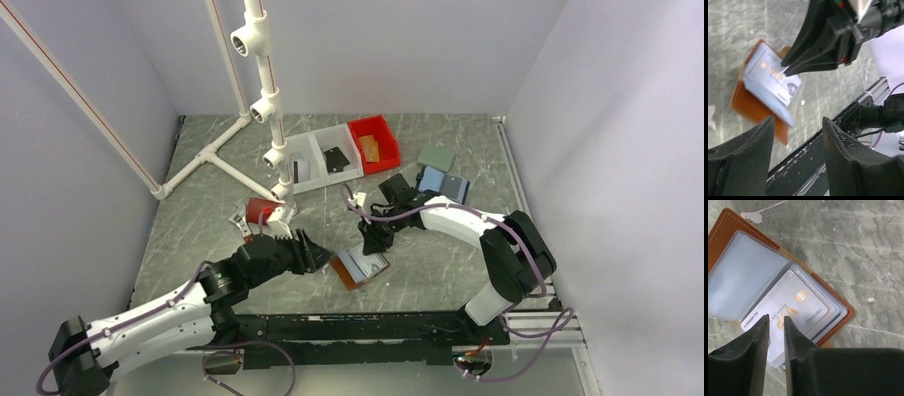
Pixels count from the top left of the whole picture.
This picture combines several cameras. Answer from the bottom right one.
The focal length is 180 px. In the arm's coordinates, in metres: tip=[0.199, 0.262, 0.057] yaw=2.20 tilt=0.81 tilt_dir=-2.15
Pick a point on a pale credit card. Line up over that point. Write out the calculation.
Pale credit card: at (794, 306)
Going straight down, the gripper lands at: (786, 313)
Error right in the image ≈ 0.009 m
Error up in the image ≈ 0.007 m
Image right, in the arm's axes = (cos(yaw), sin(yaw)) = (cos(2.20), sin(2.20)) = (-0.589, 0.808)
Image up, in the arm's axes = (-sin(yaw), cos(yaw)) = (-0.808, -0.589)
Move = error right * image right + error up * image up = 0.009 * (-0.589, 0.808) + 0.007 * (-0.808, -0.589) = (-0.011, 0.003) m
Target = tip + move = (0.199, 0.262) + (-0.011, 0.003) = (0.188, 0.265) m
Length of the move = sqrt((-0.011)^2 + 0.003^2) = 0.011 m
Lined up to begin with (within 0.02 m)? 0.011 < 0.02, so yes
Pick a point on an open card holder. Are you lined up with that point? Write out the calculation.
Open card holder: at (710, 245)
Going straight down, the gripper lands at: (786, 313)
Error right in the image ≈ -0.062 m
Error up in the image ≈ 0.065 m
Image right, in the arm's axes = (cos(yaw), sin(yaw)) = (cos(2.20), sin(2.20)) = (-0.589, 0.808)
Image up, in the arm's axes = (-sin(yaw), cos(yaw)) = (-0.808, -0.589)
Move = error right * image right + error up * image up = -0.062 * (-0.589, 0.808) + 0.065 * (-0.808, -0.589) = (-0.016, -0.088) m
Target = tip + move = (0.199, 0.262) + (-0.016, -0.088) = (0.183, 0.174) m
Length of the move = sqrt((-0.016)^2 + (-0.088)^2) = 0.089 m
Lined up (within 0.02 m)? 0.089 >= 0.02, so no
